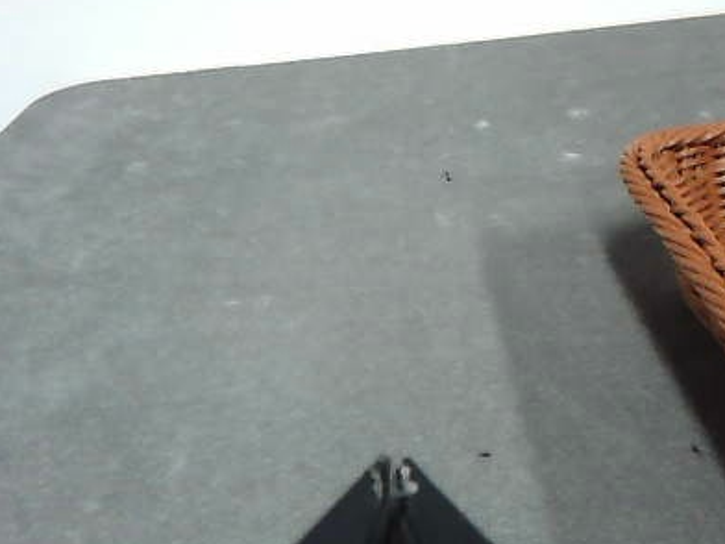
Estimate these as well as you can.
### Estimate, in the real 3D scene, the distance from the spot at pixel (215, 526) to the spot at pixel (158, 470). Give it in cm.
The spot at pixel (158, 470) lies at a distance from the spot at pixel (215, 526) of about 3.9 cm.

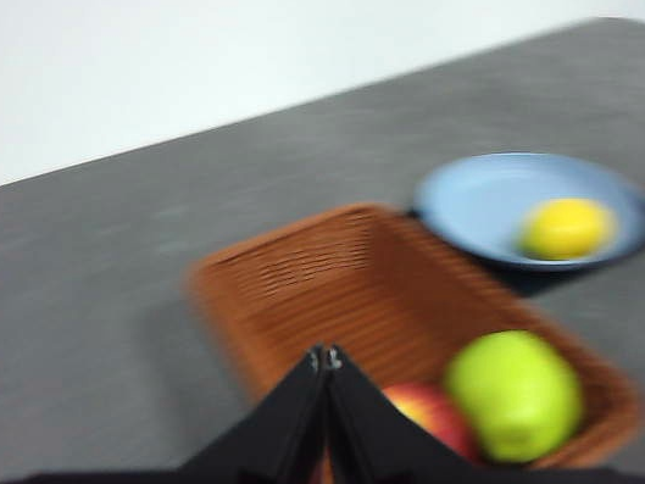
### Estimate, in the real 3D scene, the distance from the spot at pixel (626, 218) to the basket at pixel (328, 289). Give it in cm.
The basket at pixel (328, 289) lies at a distance from the spot at pixel (626, 218) of about 29.4 cm.

